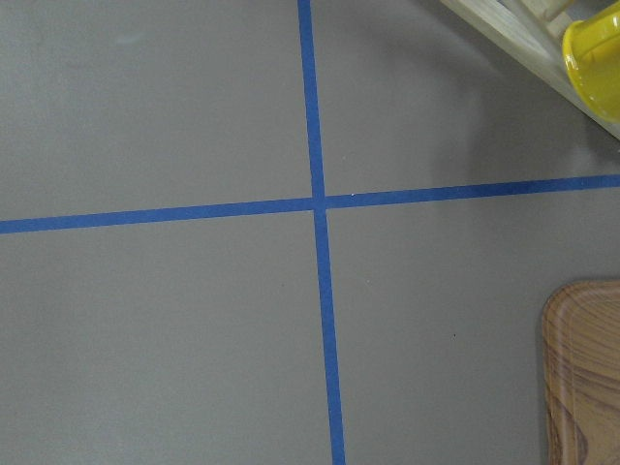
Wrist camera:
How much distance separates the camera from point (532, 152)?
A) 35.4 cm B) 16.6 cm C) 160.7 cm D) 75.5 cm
A)
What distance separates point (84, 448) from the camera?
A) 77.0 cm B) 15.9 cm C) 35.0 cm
C)
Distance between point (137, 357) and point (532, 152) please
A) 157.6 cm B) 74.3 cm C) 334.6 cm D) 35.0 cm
D)
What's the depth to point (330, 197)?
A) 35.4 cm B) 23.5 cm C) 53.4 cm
A)
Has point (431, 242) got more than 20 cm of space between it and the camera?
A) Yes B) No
A)
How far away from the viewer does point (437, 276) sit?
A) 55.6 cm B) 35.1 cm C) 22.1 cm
B)
